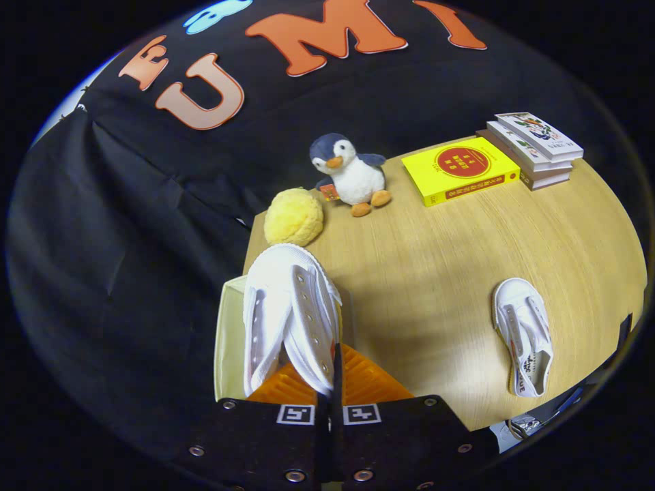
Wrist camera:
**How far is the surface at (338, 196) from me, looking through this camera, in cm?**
54.0

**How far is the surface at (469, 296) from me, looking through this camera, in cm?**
32.0

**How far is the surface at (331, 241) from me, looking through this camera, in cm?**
54.5

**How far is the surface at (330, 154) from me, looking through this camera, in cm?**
42.7

